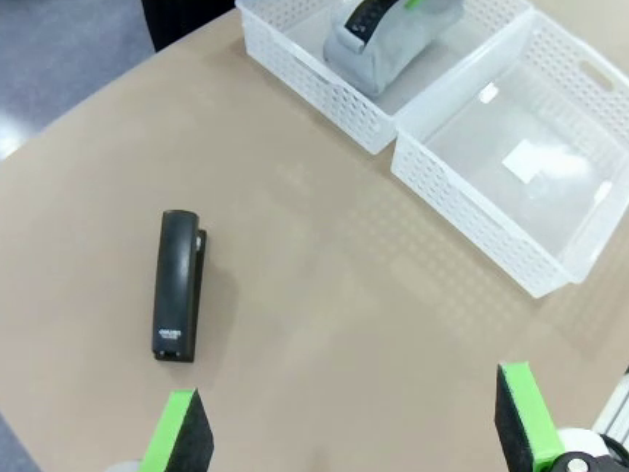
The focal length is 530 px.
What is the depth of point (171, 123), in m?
0.518
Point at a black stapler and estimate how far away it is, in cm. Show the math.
Location: (181, 260)
Edge pixels: (170, 361), (186, 211)
Size in the image = sqrt((186 - 170)**2 + (361 - 211)**2) = 151 px
Physical size ~ 11.8 cm
Distance = focal length * physical size / size in the image = 530 * 11.8 / 151 = 41.4 cm
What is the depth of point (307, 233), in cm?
48.1
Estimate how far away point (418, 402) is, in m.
0.425
